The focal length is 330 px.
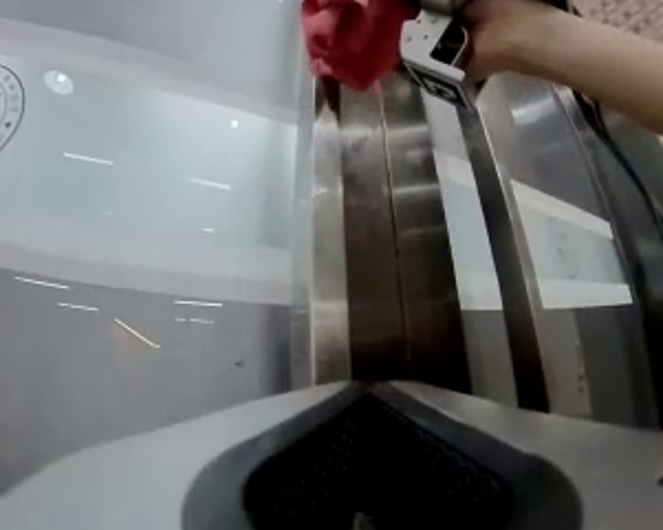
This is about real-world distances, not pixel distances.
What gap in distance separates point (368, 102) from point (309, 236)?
27.6 centimetres

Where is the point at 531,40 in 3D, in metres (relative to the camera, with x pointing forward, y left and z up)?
(0.166, -0.132, 0.146)

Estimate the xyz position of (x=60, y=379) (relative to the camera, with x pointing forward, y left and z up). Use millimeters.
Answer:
(201, 193, -86)

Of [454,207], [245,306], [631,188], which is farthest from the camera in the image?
[631,188]

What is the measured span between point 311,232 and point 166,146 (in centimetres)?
17.6

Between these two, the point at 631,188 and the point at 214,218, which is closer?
the point at 214,218

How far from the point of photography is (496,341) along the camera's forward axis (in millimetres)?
392

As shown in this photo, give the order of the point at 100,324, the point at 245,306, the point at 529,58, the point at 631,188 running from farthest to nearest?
the point at 631,188 → the point at 245,306 → the point at 100,324 → the point at 529,58

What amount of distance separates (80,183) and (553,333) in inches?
26.42

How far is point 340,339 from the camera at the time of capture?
0.662 feet

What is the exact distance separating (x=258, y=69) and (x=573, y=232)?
71.8cm

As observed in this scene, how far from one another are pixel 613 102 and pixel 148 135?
37.7 cm

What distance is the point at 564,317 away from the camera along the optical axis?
0.532m

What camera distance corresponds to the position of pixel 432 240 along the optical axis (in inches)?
15.28

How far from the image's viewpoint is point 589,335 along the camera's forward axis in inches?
21.93

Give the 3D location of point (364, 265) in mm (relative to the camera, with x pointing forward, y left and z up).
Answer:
(330, -33, 0)

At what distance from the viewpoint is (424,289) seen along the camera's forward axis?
1.180ft

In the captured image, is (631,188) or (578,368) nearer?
(578,368)

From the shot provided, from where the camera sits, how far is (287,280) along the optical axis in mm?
298

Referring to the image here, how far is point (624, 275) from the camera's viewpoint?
73.4 cm

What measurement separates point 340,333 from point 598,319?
685 mm

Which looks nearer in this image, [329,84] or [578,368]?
[329,84]

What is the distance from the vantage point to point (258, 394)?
0.855ft
